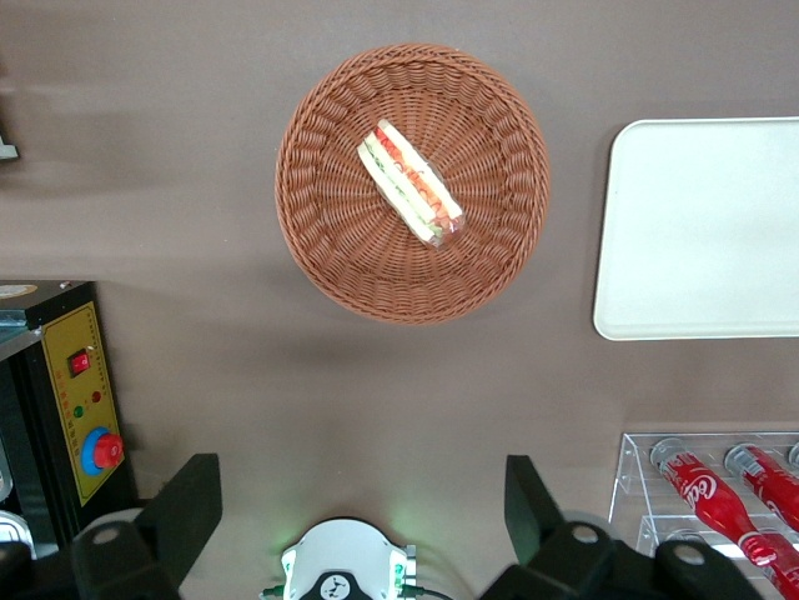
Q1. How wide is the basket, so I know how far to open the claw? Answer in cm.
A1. 29.0 cm or so.

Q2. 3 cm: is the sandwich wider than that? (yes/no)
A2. yes

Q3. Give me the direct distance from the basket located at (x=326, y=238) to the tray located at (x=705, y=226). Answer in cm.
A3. About 45.8 cm.

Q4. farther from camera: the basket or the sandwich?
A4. It would be the basket.

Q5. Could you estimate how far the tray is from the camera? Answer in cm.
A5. Roughly 58.3 cm.

